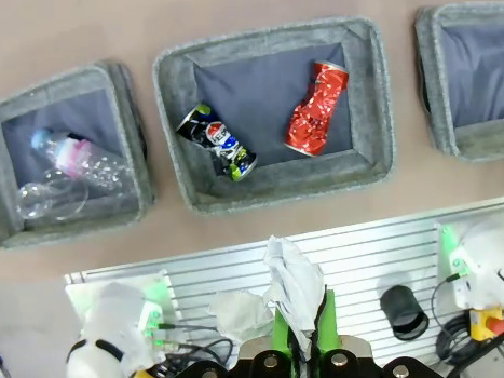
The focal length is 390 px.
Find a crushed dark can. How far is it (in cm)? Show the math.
Position in the image: (203, 127)
Opposite edges: (188, 114), (247, 173)
Apparent span = sqrt((247 - 188)**2 + (173 - 114)**2) = 83 px
Physical span ~ 11.2 cm
Distance = focal length * physical span / apparent span = 390 * 11.2 / 83 = 52.6 cm
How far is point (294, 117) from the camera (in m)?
0.513
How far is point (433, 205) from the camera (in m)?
0.612
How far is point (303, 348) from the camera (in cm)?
12.4
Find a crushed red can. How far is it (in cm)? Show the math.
Position in the image: (308, 127)
Opposite edges: (301, 151), (332, 64)
Apparent span = sqrt((332 - 301)**2 + (151 - 64)**2) = 92 px
Physical span ~ 12.2 cm
Distance = focal length * physical span / apparent span = 390 * 12.2 / 92 = 51.7 cm
